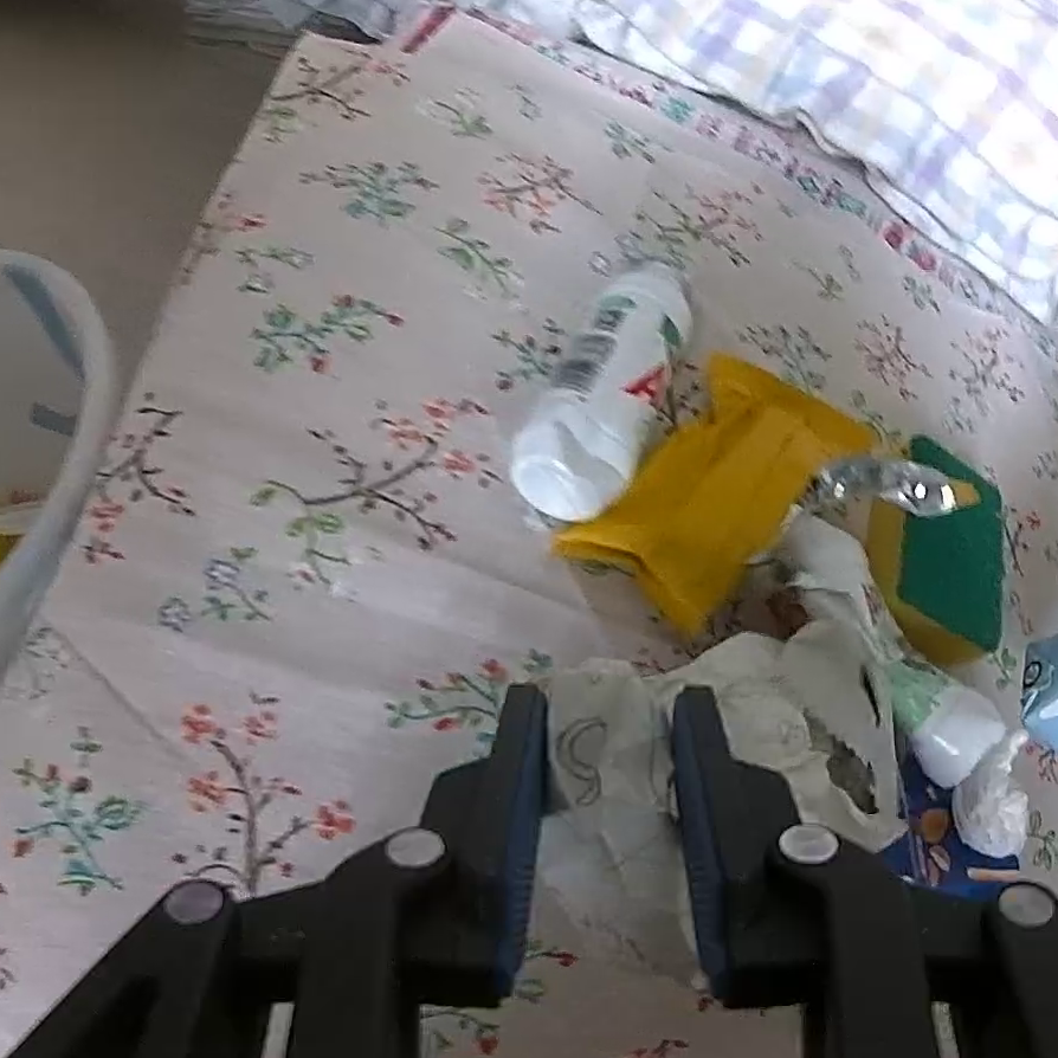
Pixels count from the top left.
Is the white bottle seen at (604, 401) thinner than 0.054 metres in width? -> Yes.
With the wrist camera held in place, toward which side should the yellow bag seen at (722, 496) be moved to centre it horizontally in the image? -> left
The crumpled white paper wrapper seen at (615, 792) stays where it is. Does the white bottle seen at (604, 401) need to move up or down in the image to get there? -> down
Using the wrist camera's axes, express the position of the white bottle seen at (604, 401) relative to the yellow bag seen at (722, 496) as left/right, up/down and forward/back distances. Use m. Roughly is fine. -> left 0.04 / up 0.03 / back 0.01
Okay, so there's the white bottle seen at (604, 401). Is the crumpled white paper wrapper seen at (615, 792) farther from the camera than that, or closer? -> closer
